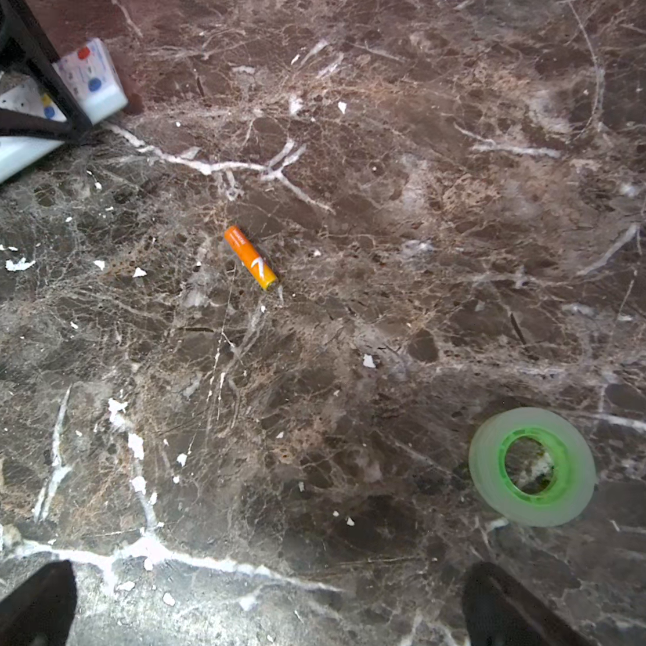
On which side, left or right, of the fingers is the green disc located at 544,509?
My answer: right.
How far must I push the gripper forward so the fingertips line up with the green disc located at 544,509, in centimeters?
That'd be 7.0 centimeters.
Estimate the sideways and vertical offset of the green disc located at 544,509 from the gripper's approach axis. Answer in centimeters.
Go 13.0 centimeters right and 5.1 centimeters down.
